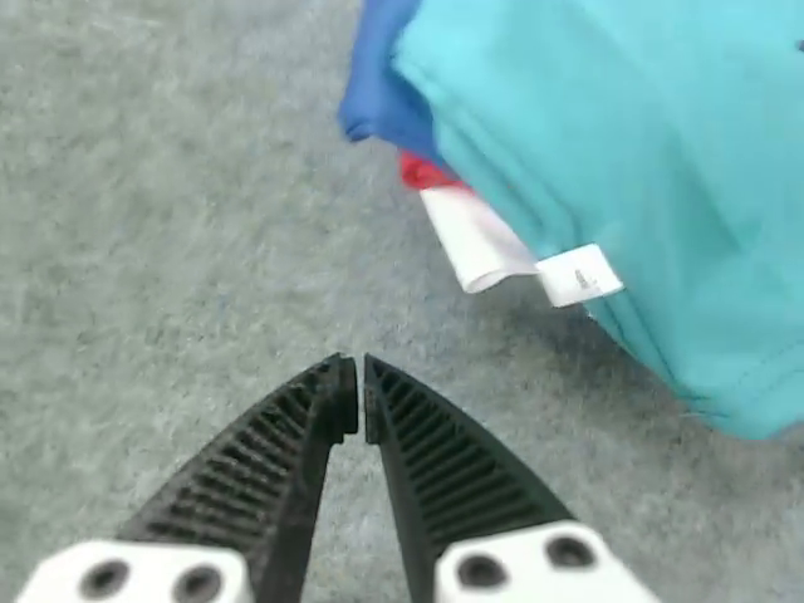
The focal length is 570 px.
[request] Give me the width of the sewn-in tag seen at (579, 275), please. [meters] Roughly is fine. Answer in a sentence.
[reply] To fit around the sewn-in tag seen at (579, 275), the fingers should spread 0.02 m.
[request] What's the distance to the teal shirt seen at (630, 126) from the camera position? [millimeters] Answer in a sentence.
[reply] In camera coordinates, the teal shirt seen at (630, 126) has a depth of 133 mm.
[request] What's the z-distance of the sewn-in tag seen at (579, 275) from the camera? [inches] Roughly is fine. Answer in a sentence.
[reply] Looking through the camera, the sewn-in tag seen at (579, 275) is about 6 in away.
